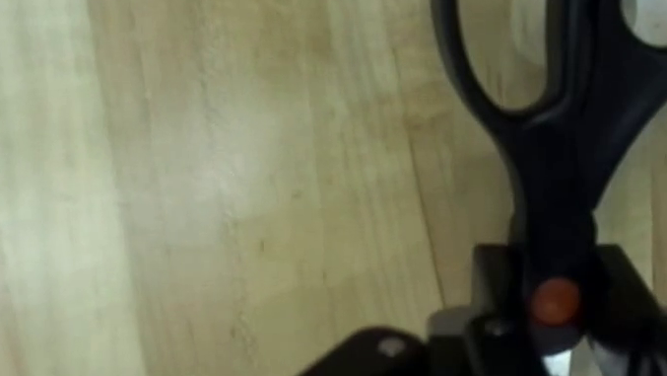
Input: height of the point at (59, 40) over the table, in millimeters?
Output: approx. 0 millimeters
